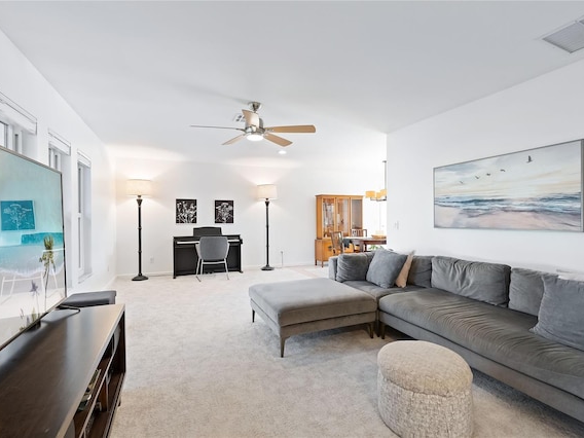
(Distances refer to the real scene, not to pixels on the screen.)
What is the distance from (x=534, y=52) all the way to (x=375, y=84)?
3.81ft

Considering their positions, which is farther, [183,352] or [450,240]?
[450,240]

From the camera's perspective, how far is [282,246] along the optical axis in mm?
7346

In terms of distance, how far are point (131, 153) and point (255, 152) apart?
7.53ft

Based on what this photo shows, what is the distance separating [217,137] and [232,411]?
370 centimetres

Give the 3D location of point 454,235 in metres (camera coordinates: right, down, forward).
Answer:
(1.81, 0.19, 3.41)

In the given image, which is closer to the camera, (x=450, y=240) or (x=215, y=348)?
(x=215, y=348)

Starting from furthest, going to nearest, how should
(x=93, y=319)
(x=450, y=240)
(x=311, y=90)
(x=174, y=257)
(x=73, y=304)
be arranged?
(x=174, y=257)
(x=450, y=240)
(x=311, y=90)
(x=73, y=304)
(x=93, y=319)

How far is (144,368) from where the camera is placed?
96.0 inches

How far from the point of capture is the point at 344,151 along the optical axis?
18.5 feet

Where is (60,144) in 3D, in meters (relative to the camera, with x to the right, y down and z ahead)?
(-2.24, -0.72, 3.05)

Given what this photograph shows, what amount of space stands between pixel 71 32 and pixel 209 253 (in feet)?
13.9

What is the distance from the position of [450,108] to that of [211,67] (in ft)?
8.42

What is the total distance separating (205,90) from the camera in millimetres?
2936

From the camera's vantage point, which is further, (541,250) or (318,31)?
(541,250)

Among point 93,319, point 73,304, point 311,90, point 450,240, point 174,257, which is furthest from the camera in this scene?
point 174,257

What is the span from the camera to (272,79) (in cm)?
269

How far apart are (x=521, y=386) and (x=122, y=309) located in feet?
8.16

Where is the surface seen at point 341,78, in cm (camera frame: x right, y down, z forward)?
(43, -121, 267)

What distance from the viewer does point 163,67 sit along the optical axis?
2481 millimetres

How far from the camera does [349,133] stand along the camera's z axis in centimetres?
442

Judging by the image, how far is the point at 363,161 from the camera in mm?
6692

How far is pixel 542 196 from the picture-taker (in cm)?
259
